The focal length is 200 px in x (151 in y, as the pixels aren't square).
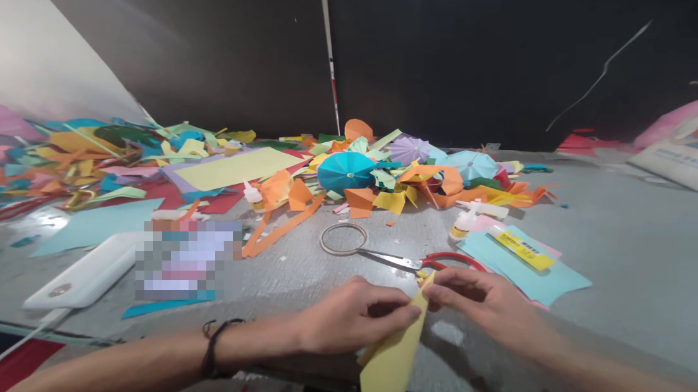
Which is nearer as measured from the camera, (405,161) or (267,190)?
(267,190)

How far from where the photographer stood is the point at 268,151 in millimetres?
752

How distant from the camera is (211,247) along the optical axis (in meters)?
0.366

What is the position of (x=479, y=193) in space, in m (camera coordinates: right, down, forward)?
(0.300, -0.007, 0.451)

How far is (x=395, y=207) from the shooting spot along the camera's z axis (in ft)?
1.427

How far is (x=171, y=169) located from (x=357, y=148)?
0.550 m

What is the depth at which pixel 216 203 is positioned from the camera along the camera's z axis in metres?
0.493

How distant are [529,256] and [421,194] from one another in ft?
0.839

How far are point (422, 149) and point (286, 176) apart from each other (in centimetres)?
37.4

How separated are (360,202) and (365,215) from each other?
1.57 inches

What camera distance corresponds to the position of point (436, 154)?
60.1 cm

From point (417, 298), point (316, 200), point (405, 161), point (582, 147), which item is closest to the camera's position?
point (417, 298)

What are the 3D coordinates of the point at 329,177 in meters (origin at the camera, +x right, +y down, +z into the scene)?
(-0.043, -0.055, 0.465)

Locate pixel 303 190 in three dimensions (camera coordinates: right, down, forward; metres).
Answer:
(-0.100, -0.017, 0.461)

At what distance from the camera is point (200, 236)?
0.358 m

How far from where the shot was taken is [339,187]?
47.0cm

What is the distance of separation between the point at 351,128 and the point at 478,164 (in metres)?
0.426

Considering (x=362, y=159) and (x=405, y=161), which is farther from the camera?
(x=405, y=161)

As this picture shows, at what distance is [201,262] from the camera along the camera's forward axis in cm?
35.3

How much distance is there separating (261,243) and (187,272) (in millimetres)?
113

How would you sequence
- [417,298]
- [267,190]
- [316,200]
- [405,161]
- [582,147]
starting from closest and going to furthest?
[417,298], [267,190], [316,200], [405,161], [582,147]

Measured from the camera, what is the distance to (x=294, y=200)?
0.440 meters
